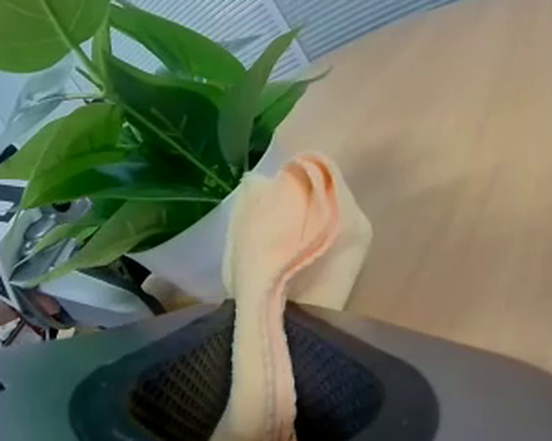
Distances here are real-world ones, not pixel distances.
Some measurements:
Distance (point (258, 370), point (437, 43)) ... 20.0 in.
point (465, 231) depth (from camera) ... 6.0 in.
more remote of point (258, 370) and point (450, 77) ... Point (450, 77).
